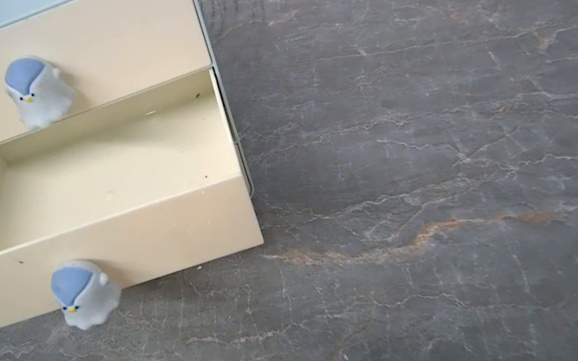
- Tell me the distance from the viewpoint to the surface at (515, 101). Answer in inches. A rough figure will do. Leave out the unit.
= 13
- In this picture, how far from the camera is the surface at (57, 156) in inches? A rough figure will do. Leave out the unit.
= 11
- What is the true 3D distance from the surface at (128, 278) to the surface at (277, 162) in inches? A rough figure will do. Leave out the unit.
= 6
- What depth does the camera see the surface at (302, 292) at in inches? A rough figure will do. Leave out the unit.
= 10
- Which sits in front relative to the camera, the surface at (128, 278) or the surface at (277, 162)?
= surface at (128, 278)
